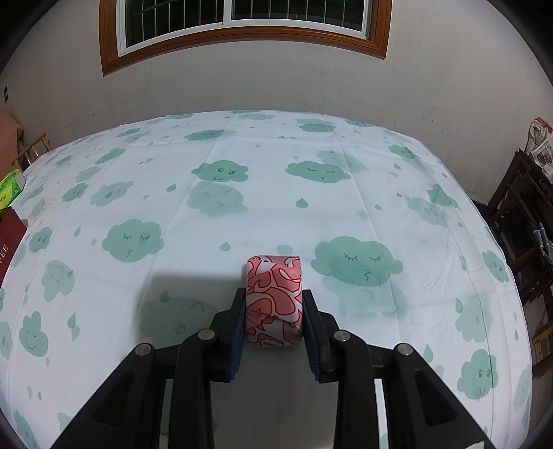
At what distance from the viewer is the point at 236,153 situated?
25.1 cm

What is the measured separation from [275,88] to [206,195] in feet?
3.091

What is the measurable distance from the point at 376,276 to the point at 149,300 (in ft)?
0.533

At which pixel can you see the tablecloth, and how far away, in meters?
[242,213], 0.179 meters

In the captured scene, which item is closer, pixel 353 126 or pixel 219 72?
pixel 353 126

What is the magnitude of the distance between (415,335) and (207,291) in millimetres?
146

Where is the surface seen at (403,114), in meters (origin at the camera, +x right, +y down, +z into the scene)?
(0.707, -0.672, 0.838)

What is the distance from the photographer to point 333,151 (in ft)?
0.870

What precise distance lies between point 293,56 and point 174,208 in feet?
3.243

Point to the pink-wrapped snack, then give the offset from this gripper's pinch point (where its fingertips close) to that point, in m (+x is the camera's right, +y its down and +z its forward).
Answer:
[272,296], offset (-0.001, -0.007, -0.024)

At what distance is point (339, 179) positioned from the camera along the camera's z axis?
220 mm

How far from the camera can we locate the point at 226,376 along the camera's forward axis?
0.063 meters

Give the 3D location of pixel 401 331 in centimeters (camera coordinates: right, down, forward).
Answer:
(8.7, 6.2, 11.4)

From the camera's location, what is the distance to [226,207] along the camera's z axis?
184 millimetres

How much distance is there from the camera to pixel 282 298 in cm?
10.4

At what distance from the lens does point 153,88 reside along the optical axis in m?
0.797

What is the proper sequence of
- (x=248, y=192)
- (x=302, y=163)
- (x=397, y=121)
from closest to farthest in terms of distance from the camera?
(x=248, y=192)
(x=302, y=163)
(x=397, y=121)

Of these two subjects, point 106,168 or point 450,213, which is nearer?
point 450,213

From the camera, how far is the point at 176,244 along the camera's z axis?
15.5cm
